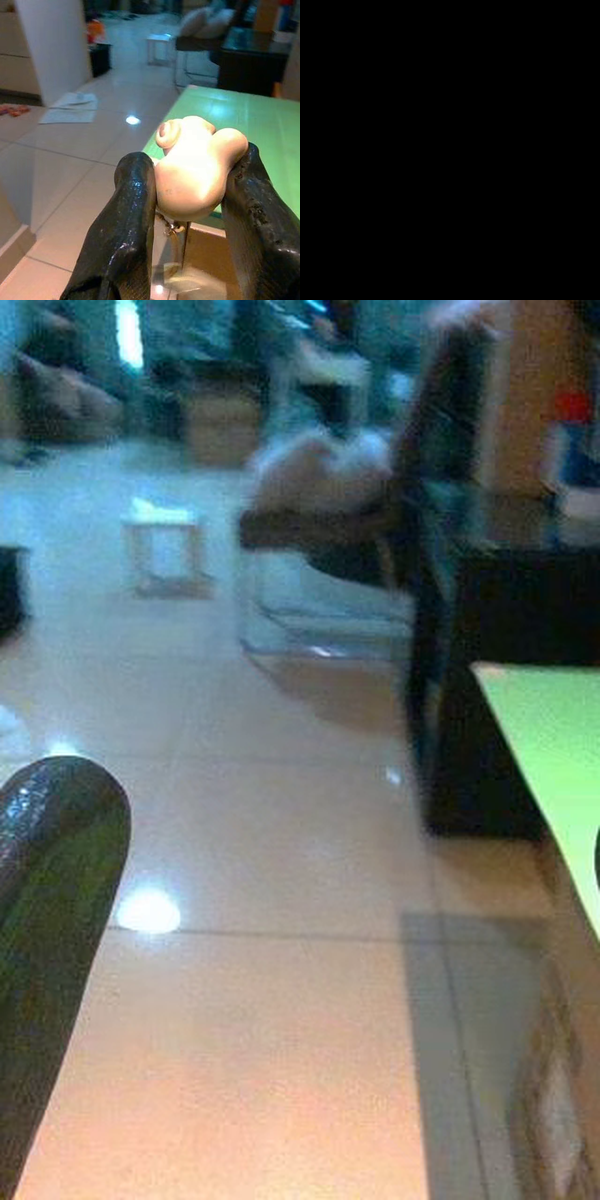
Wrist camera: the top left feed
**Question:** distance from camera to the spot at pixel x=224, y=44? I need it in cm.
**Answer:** Around 107 centimetres.

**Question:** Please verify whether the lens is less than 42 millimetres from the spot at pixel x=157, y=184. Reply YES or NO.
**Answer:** NO

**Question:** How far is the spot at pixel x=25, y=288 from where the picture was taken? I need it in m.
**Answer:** Close to 0.82 metres.

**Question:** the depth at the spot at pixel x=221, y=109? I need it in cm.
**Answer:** Maybe 57 centimetres.

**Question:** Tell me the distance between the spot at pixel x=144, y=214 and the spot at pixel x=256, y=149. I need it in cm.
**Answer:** Around 5 centimetres.

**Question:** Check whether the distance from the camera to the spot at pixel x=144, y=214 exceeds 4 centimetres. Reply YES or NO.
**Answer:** YES

